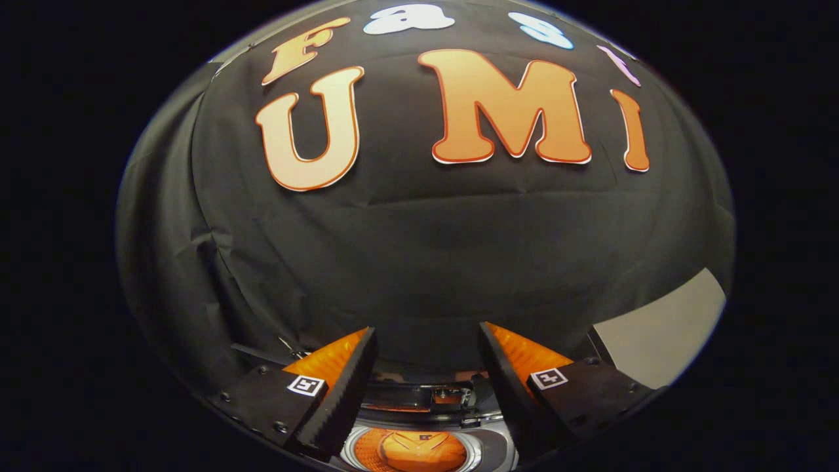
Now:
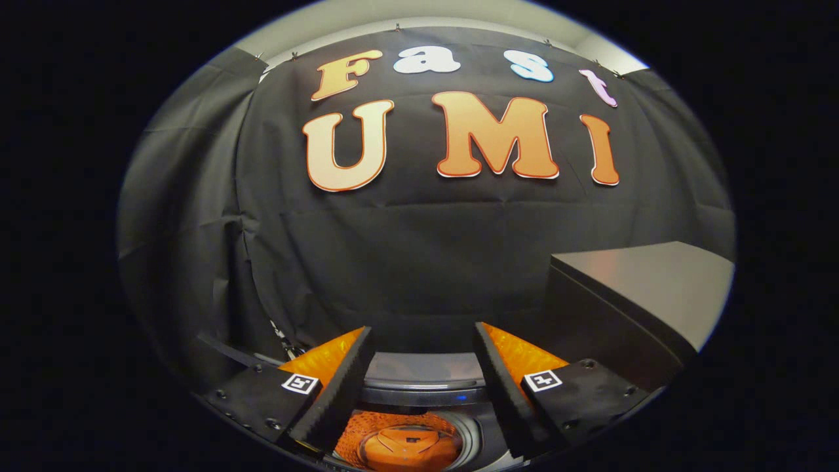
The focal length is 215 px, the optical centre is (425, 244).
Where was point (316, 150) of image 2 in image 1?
[274, 142]
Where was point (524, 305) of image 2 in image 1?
[536, 304]
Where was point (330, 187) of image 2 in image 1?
[298, 186]
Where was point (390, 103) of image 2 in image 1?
[360, 70]
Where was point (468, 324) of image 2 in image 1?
[474, 324]
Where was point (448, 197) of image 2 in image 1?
[450, 190]
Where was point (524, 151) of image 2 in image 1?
[551, 127]
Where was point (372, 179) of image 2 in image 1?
[346, 171]
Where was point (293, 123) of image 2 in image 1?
[247, 115]
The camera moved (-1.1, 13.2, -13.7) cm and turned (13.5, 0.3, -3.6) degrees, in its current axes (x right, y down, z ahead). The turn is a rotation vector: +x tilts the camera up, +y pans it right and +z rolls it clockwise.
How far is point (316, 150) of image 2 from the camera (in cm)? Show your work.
Same point in image 1: (274, 142)
Lens distortion: too large to triangulate
Estimated depth ~ 58.8 cm
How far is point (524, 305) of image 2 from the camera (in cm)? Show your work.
Same point in image 1: (536, 304)
Lens distortion: too large to triangulate
Estimated depth ~ 65.7 cm
